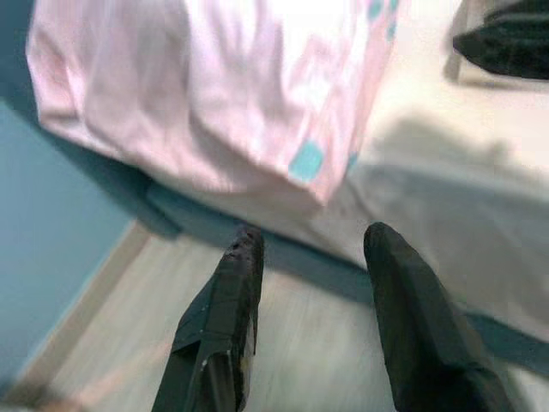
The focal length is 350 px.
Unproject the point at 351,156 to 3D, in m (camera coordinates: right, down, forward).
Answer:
(0.054, -0.036, 0.263)

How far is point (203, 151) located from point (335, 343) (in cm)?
44.5

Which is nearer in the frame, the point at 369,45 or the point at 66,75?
the point at 369,45

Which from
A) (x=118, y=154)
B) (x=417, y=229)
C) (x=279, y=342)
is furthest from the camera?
(x=279, y=342)

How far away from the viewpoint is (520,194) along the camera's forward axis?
0.773 ft

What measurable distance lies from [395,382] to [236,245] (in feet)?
0.162

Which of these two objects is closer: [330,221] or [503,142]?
[503,142]

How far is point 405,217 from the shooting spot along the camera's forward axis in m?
0.299

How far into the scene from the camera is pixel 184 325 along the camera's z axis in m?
0.072

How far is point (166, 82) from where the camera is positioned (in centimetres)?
31.3

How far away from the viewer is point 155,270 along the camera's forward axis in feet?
2.579

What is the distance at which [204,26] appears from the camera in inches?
9.91

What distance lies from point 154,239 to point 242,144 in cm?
63.1

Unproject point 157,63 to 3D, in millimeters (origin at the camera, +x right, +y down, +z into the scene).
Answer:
(-105, -122, 303)

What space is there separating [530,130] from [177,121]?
0.288m

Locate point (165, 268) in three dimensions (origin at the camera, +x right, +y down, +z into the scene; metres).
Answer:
(-0.254, 0.140, 0.785)

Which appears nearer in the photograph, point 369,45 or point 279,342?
point 369,45

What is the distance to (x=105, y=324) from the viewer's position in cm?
74.2

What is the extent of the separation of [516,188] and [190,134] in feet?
0.883

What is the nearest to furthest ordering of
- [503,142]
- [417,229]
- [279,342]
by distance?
1. [503,142]
2. [417,229]
3. [279,342]

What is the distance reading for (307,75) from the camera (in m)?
0.238

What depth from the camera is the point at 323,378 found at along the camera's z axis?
59.7cm

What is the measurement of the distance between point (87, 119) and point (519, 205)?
389 millimetres
